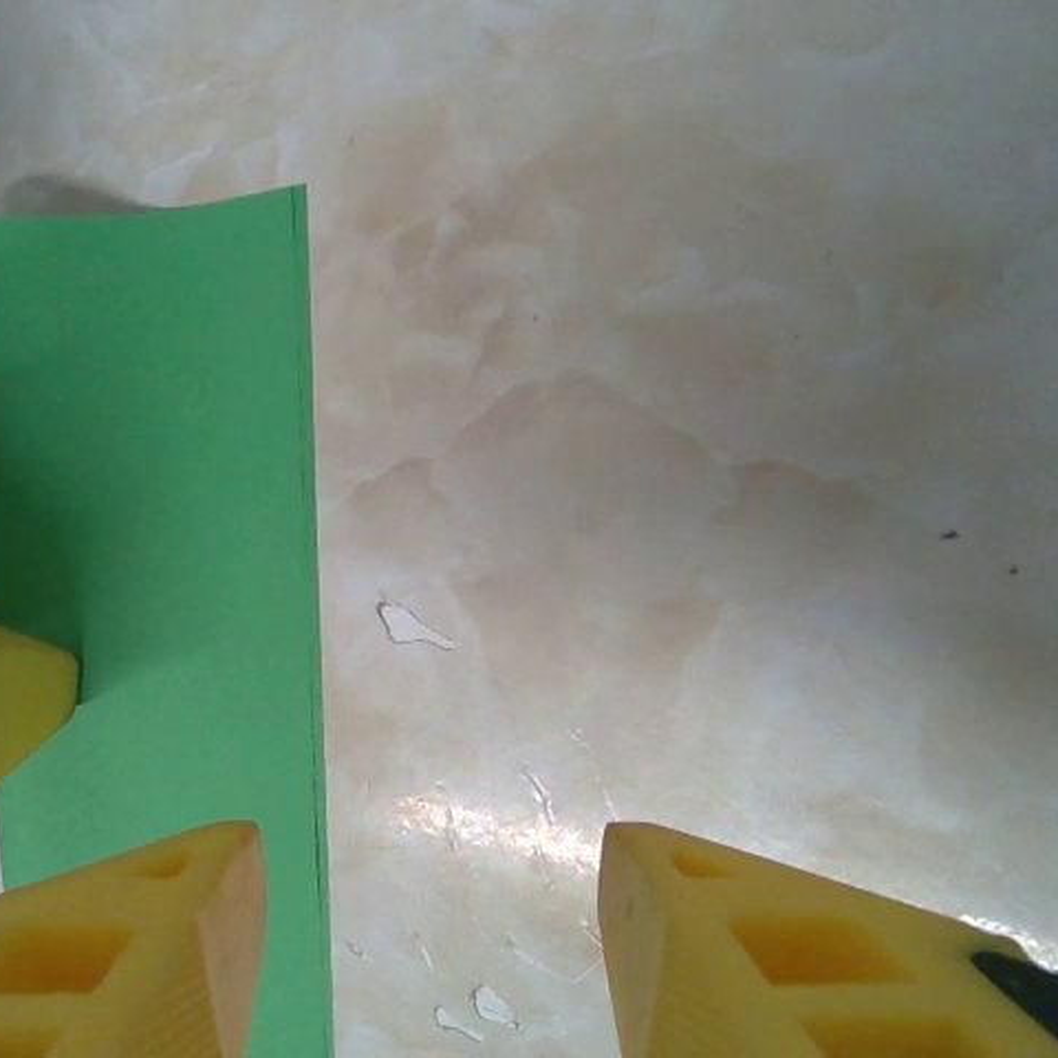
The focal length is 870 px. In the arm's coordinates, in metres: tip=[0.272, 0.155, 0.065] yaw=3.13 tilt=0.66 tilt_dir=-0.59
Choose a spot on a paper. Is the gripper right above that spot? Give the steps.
Paper: at (142, 486)
Where the gripper would land: (620, 725)
Offset right in the picture: about -0.109 m
Offset up in the picture: about 0.037 m
Picture right, in the arm's axes = (cos(yaw), sin(yaw)) = (cos(3.13), sin(3.13)) = (-1.000, 0.012)
Picture up, in the arm's axes = (-sin(yaw), cos(yaw)) = (-0.012, -1.000)
Move = offset right * picture right + offset up * picture up = -0.109 * (-1.000, 0.012) + 0.037 * (-0.012, -1.000) = (0.109, -0.038) m
Target = tip + move = (0.272, 0.155) + (0.109, -0.038) = (0.381, 0.117) m
Distance to move = sqrt(0.109^2 + (-0.038)^2) = 0.115 m
Lined up (within 0.02 m)? 0.115 >= 0.02, so no
